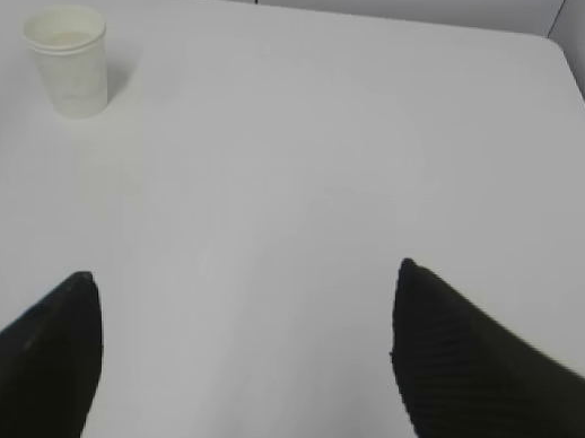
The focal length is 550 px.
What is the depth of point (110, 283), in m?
0.40
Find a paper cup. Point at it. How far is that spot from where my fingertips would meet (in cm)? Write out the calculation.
Where the fingertips would meet: pixel (249, 308), depth: about 12.1 cm
Paper cup: pixel (67, 61), depth: about 45.9 cm
Ahead = object depth - fingertip depth = 45.9 - 12.1 = 33.8 cm
Right of the fingertips: about -15.3 cm
Down from the fingertips: about -13.3 cm
Straight-line distance = sqrt(ahead^2 + right^2 + down^2) = sqrt(33.8^2 + (-15.3)^2 + (-13.3)^2) = 39.4 cm
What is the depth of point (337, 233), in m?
0.44
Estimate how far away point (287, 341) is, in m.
0.38
